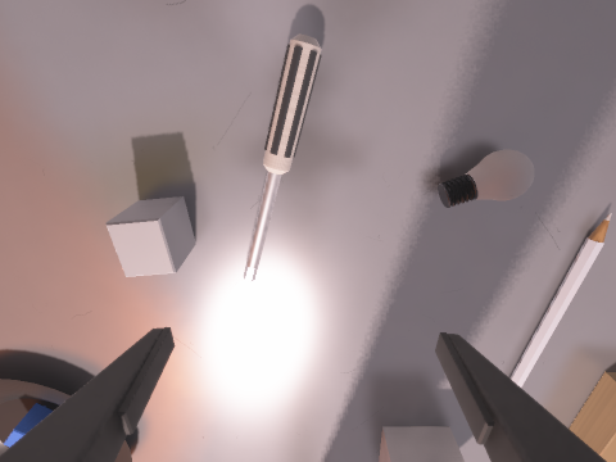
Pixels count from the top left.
- The bulb seen at (490, 180): how far in front of the fingers, along the direction the hand points?
- I'd say 0.085 metres.
- Robot, is the block seen at (153, 236) under 0.06 metres from your finger tips? (Y/N)
- N.
- For alignment with the screwdriver seen at (284, 132), what lateral step should the arm take?
- That's 0.010 metres left.
- How far forward until the jaws are level with the pencil seen at (561, 300)?
- 0.097 metres or so.
- Is the bulb seen at (490, 180) left or right of the gripper, and by how much?
- That's 0.088 metres right.
- quick check: the pencil seen at (561, 300) left or right of the tool tip
- That's right.
- How much reach is still needed along the approach axis to get level with the screwdriver seen at (284, 132)?
- Approx. 0.092 metres.
- How far is the surface at (313, 458) laterally from where the fingertips are?
- 0.011 metres right.
